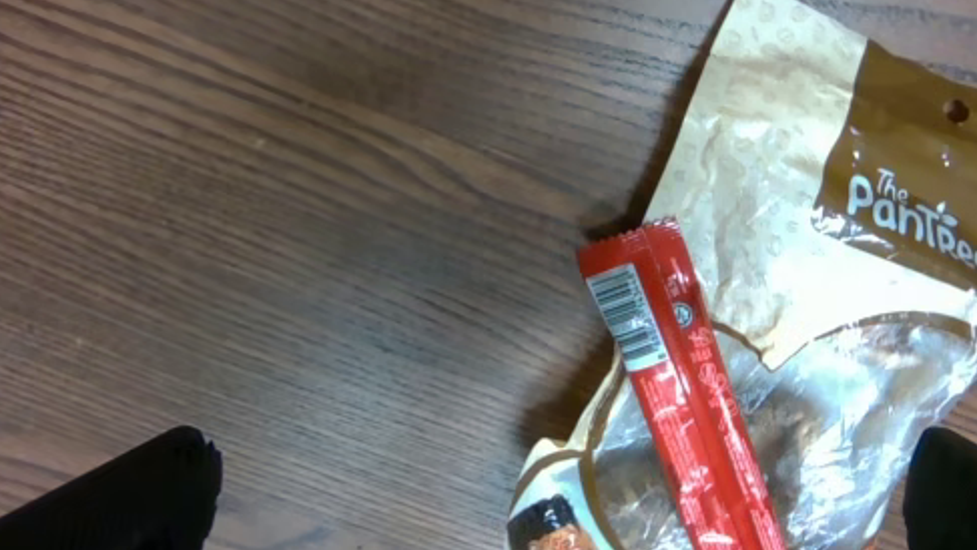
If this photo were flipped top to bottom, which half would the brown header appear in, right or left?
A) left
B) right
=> B
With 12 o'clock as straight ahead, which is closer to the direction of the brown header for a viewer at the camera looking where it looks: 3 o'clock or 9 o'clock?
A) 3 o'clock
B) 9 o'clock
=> A
